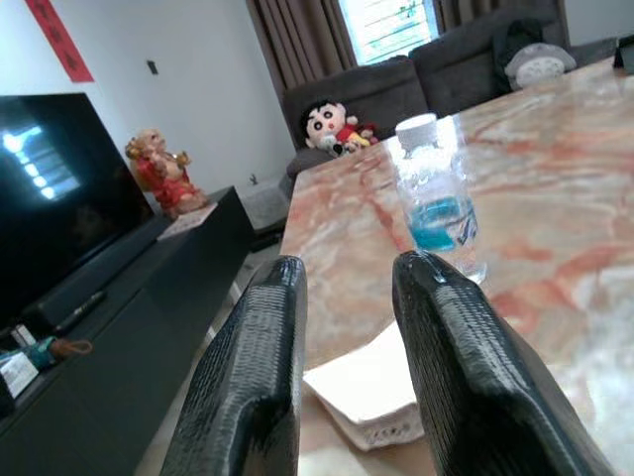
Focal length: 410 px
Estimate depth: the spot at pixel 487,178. It's 50.1 cm away.
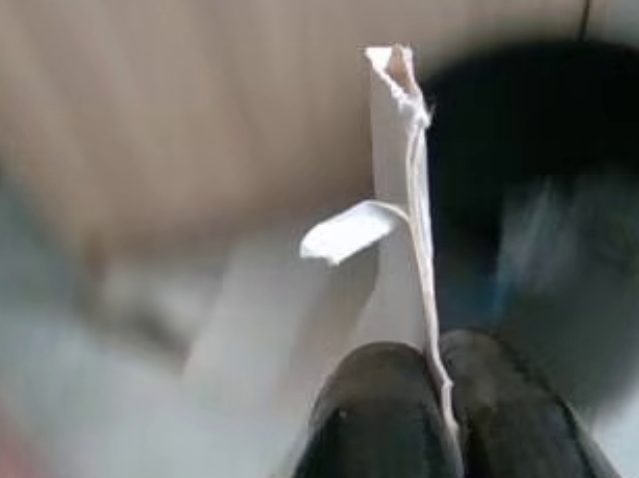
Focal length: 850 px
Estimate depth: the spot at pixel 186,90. It's 77.5 cm away.
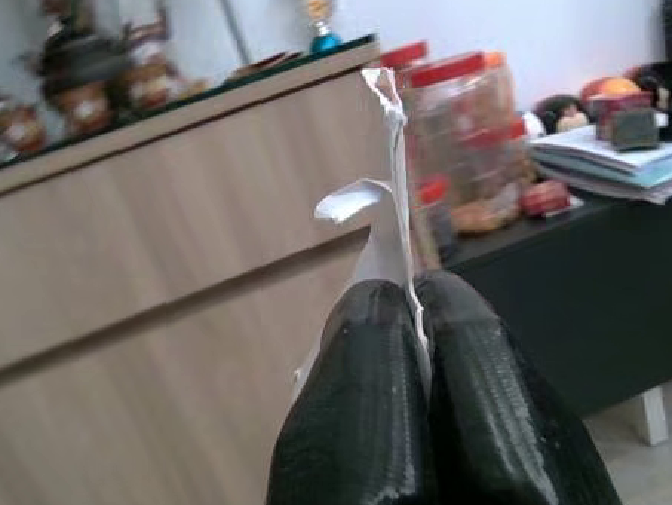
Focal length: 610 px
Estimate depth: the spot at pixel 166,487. It's 63.4 cm away.
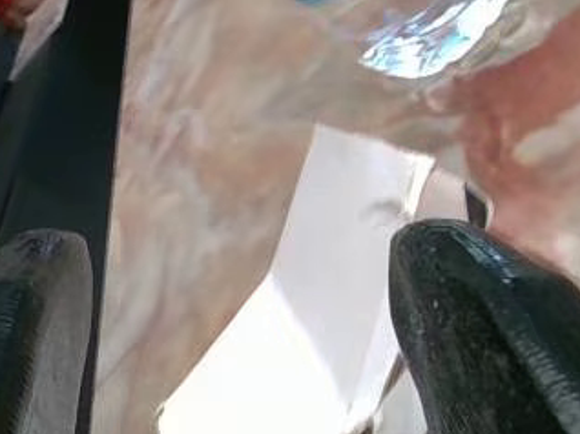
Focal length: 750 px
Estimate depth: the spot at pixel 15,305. It's 6.9 cm away.
